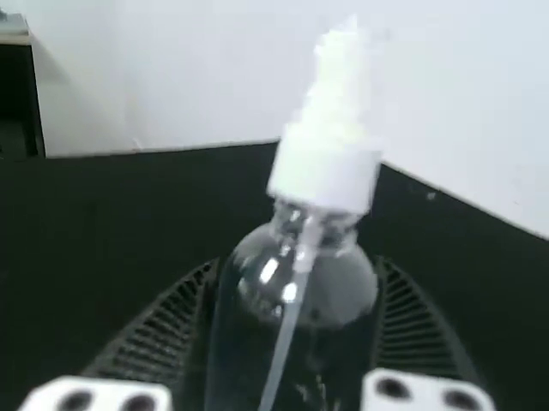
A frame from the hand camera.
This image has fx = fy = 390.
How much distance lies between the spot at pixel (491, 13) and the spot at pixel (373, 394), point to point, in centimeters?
34.8 centimeters

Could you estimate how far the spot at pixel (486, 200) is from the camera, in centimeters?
36.9 centimeters

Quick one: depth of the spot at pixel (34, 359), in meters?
0.161 meters

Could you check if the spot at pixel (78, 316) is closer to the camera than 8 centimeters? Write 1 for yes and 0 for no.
0

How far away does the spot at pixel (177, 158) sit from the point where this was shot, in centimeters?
34.1 centimeters

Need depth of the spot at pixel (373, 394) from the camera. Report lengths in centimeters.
7.3 centimeters

